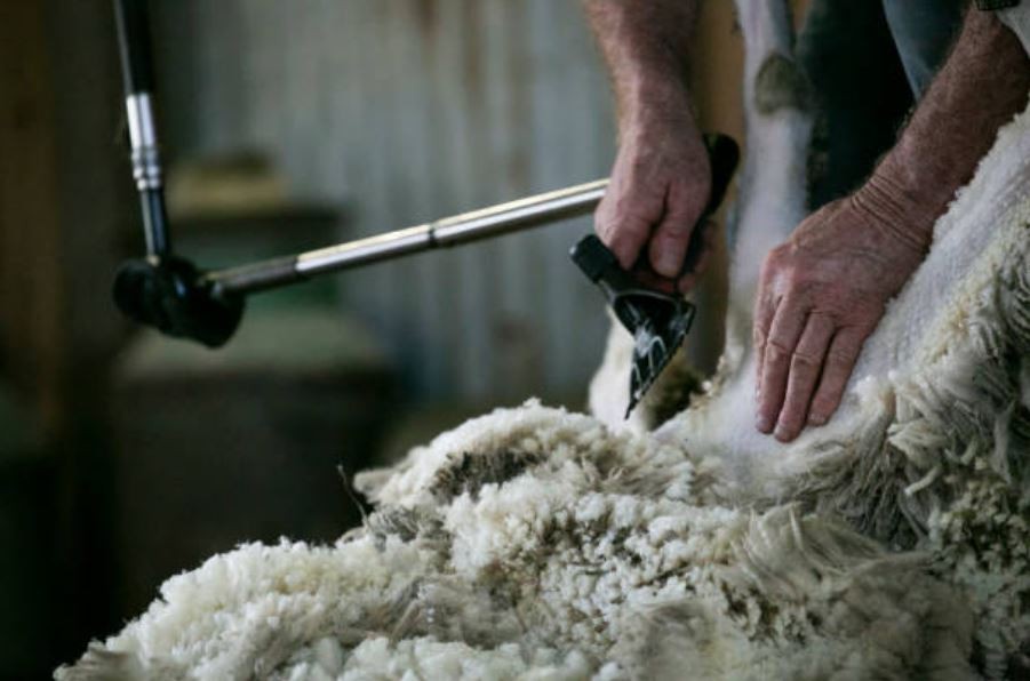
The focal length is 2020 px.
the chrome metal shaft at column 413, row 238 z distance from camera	5 feet
